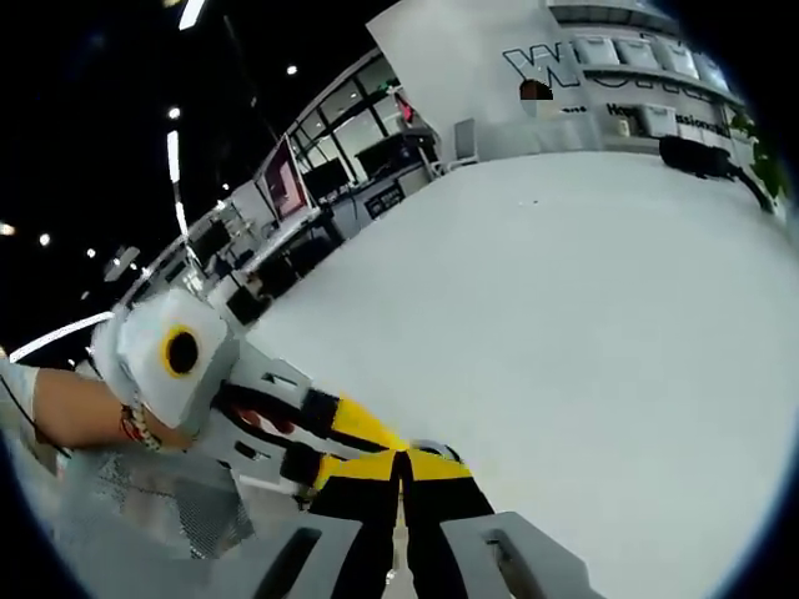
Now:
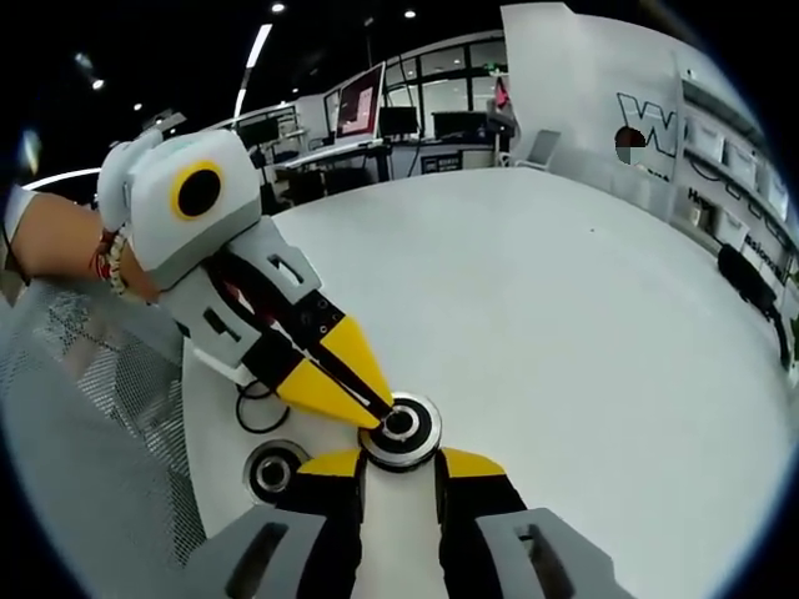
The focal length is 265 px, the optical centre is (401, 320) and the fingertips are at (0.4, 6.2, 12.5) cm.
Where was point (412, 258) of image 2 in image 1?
[386, 314]
